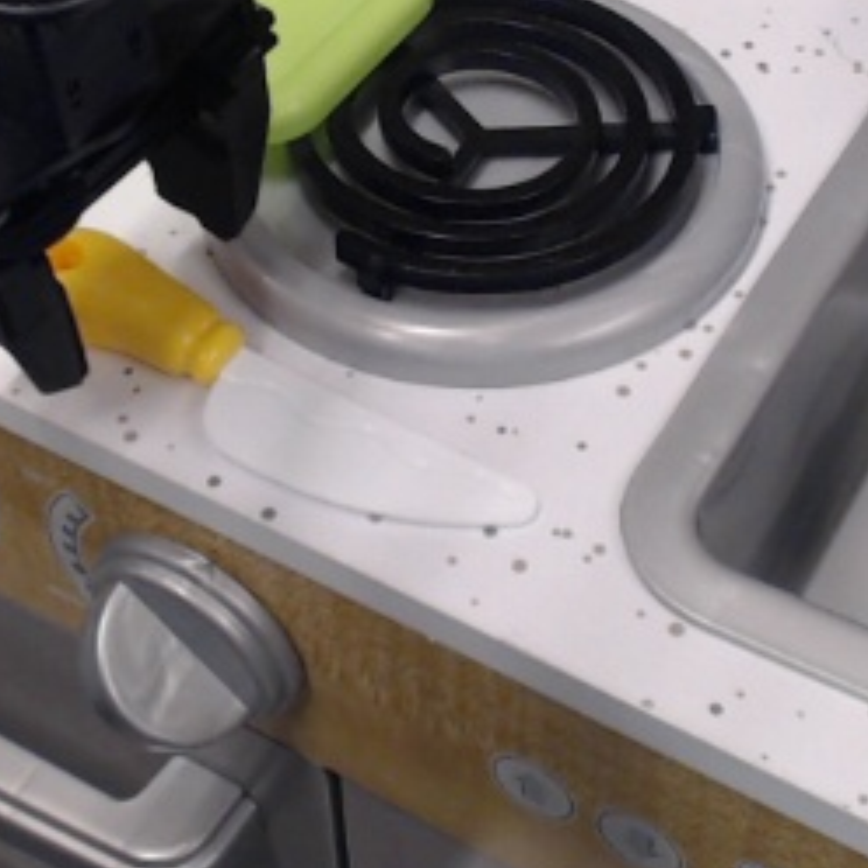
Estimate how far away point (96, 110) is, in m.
0.408
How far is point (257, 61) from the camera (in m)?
0.443
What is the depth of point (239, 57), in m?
0.442
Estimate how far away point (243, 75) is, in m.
0.441
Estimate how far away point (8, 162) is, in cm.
40.8
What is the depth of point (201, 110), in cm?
44.4
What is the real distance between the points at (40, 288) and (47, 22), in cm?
6.2
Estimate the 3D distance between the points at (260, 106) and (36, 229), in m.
0.057
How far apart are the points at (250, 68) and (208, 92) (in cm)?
1.0
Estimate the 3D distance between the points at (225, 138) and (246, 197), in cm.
2.3
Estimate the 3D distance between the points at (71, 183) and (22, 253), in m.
0.021
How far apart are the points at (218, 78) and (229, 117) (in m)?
0.008
